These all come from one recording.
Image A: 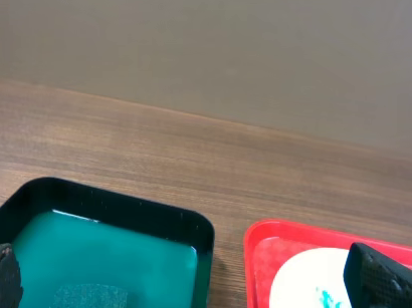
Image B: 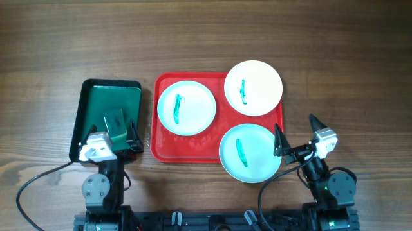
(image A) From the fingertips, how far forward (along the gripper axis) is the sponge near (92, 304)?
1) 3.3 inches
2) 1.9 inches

1)

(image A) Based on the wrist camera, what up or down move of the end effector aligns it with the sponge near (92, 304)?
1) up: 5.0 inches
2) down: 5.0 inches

2)

